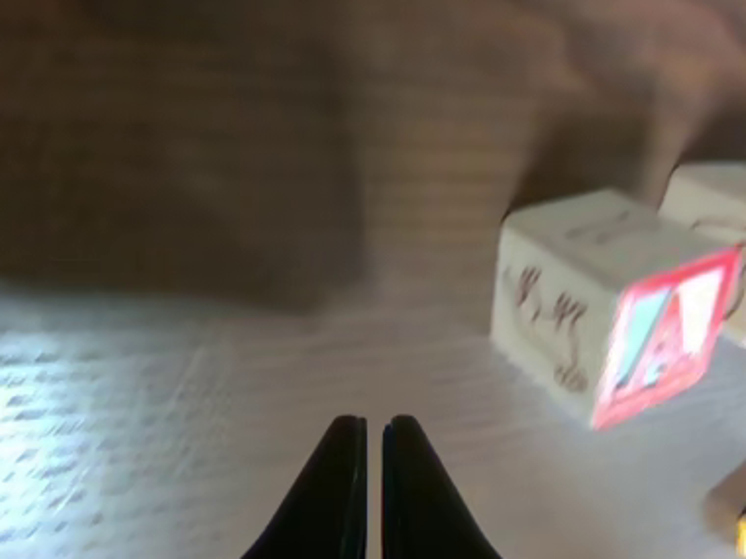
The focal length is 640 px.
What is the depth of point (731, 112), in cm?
14.5
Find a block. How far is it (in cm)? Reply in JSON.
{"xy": [615, 283], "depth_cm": 10.2}
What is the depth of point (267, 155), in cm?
9.5
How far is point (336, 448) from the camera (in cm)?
8.0
